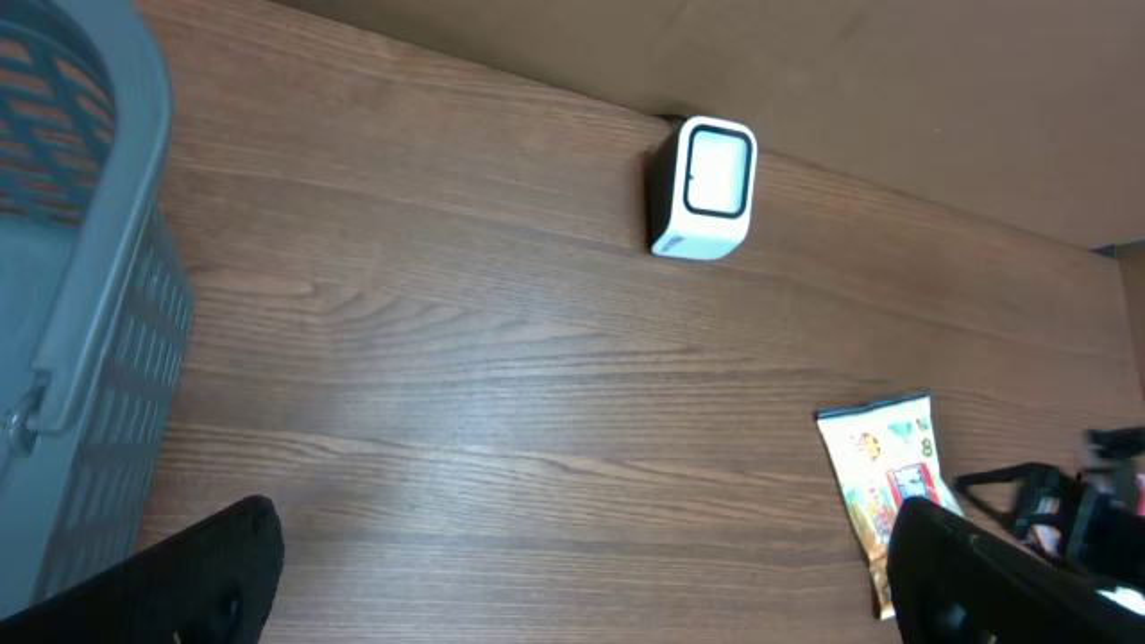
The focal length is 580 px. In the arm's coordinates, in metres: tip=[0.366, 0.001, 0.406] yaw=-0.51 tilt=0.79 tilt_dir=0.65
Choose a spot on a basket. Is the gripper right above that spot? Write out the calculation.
Basket: at (93, 278)
Where the gripper would land: (380, 481)
Error right in the image ≈ -0.119 m
Error up in the image ≈ 0.071 m
Image right, in the arm's axes = (cos(yaw), sin(yaw)) = (cos(-0.51), sin(-0.51)) = (0.873, -0.488)
Image up, in the arm's axes = (-sin(yaw), cos(yaw)) = (0.488, 0.873)
Move = error right × image right + error up × image up = -0.119 × (0.873, -0.488) + 0.071 × (0.488, 0.873) = (-0.069, 0.120) m
New position = tip + move = (0.366, 0.001) + (-0.069, 0.120) = (0.297, 0.121) m
Length of the move = √((-0.069)² + 0.120²) = 0.138 m
Lined up (within 0.02 m)? 0.138 ≥ 0.02, so no
